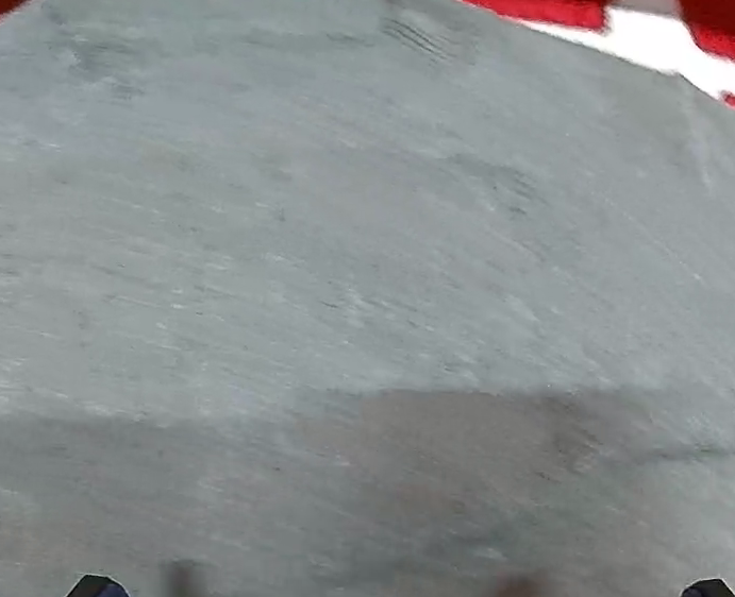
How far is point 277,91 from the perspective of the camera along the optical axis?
0.665ft

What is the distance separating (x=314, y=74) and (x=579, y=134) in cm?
8.8

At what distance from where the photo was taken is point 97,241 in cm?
17.8

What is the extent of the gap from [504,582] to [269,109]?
6.05 inches

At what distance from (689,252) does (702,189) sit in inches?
1.09

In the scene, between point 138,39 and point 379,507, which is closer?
point 379,507

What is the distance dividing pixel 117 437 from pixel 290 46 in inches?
5.42

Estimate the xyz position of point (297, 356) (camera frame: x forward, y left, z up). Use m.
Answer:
(0.169, 0.018, -0.015)

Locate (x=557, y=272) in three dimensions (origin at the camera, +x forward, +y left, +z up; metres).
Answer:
(0.184, -0.055, 0.008)

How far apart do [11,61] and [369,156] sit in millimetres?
136

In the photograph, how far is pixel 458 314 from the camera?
0.176 metres

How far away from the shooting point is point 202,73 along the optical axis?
0.671 ft

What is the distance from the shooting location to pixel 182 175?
7.42 inches

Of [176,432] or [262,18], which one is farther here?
[262,18]

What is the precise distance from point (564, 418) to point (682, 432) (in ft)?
0.121

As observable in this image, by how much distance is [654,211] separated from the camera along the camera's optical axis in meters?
0.195

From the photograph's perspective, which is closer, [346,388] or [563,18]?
[346,388]

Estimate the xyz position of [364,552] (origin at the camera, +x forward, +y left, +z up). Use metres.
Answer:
(0.150, 0.001, -0.061)

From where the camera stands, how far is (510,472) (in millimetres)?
160

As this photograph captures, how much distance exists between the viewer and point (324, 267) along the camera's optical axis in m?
0.179

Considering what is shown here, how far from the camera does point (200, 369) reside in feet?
0.543
